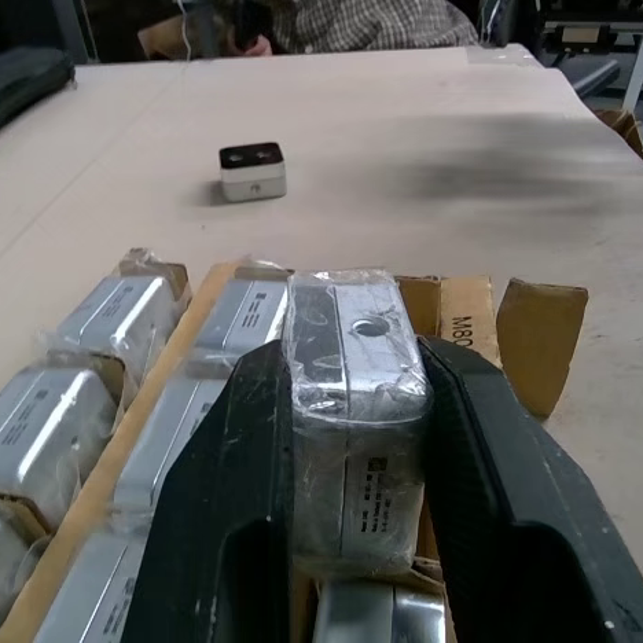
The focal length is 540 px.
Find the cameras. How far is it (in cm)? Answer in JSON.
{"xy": [352, 397], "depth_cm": 8.0}
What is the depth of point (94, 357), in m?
0.16
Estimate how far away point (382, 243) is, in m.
0.28
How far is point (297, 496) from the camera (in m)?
0.09
